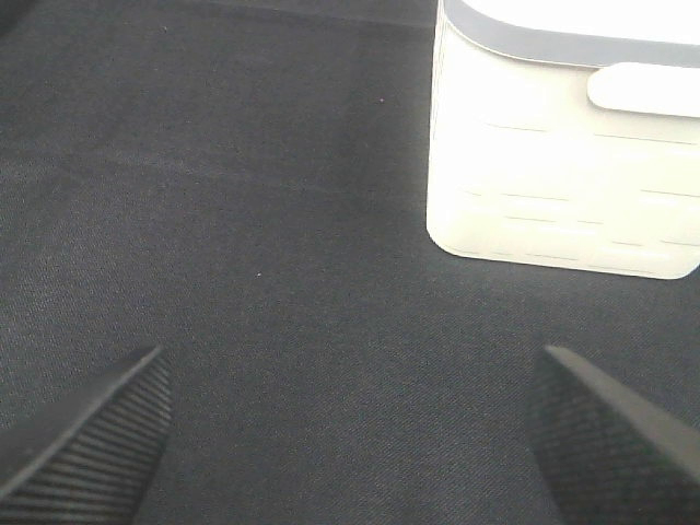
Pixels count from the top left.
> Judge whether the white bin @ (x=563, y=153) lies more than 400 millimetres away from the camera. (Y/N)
N.
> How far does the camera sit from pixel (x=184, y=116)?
539 millimetres.
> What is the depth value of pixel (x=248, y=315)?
401 millimetres.
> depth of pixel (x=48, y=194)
471 millimetres.
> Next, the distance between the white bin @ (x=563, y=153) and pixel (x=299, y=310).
209 millimetres.
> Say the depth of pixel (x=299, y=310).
405 millimetres.
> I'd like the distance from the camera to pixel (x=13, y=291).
410 millimetres.
